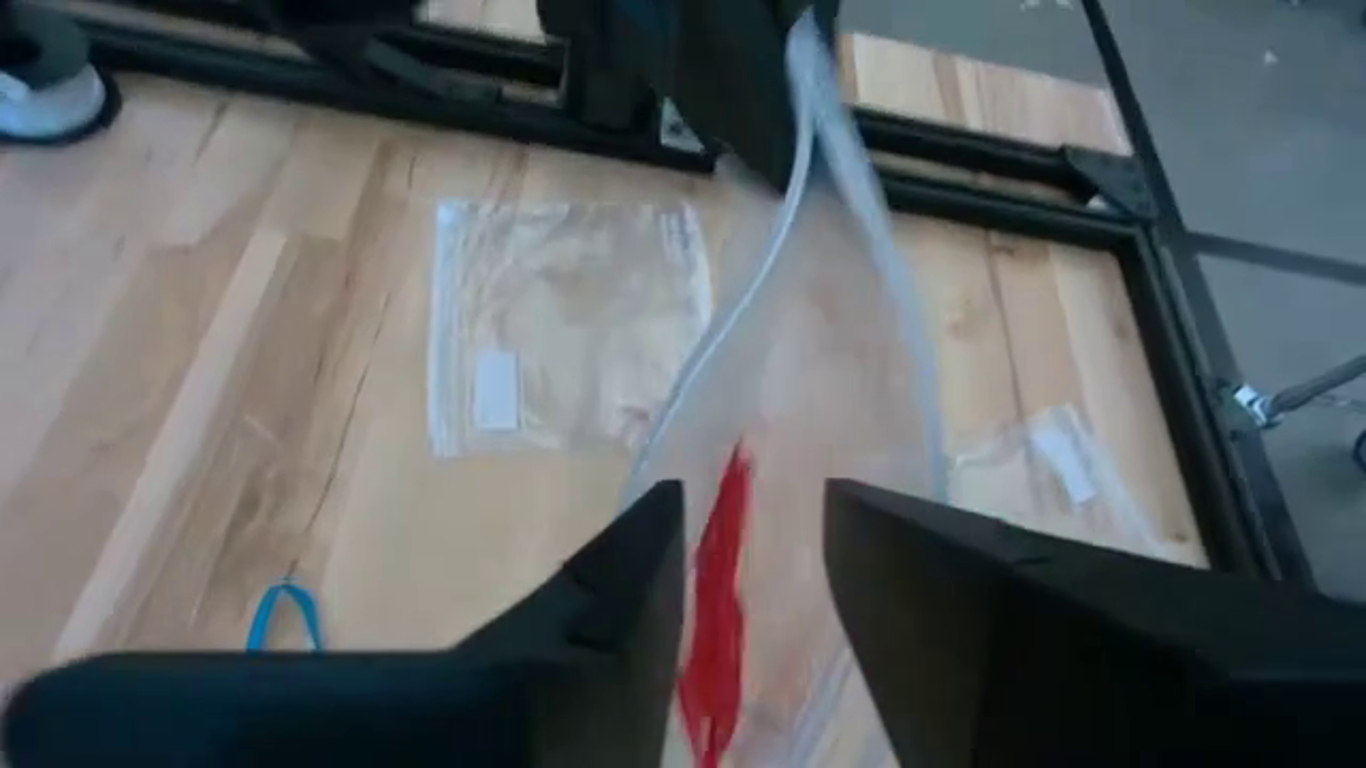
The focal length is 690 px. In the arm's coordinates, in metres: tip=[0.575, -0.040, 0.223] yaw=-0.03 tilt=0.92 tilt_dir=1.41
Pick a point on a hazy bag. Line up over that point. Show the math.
Hazy bag: pixel (570, 284)
Going straight down, the gripper lands at: (627, 697)
Gap right in the image ~ -0.042 m
Gap up in the image ~ 0.211 m
Image right, in the arm's axes = (cos(yaw), sin(yaw)) = (cos(-0.03), sin(-0.03)) = (1.000, -0.030)
Image up, in the arm's axes = (-sin(yaw), cos(yaw)) = (0.030, 1.000)
Move = gap right * image right + gap up * image up = -0.042 * (1.000, -0.030) + 0.211 * (0.030, 1.000) = (-0.036, 0.212) m
Target = tip + move = (0.575, -0.040) + (-0.036, 0.212) = (0.539, 0.172) m
Distance to move = sqrt((-0.036)**2 + 0.212**2) = 0.215 m
Lined up already (within 0.02 m)? 0.215 >= 0.02, so no
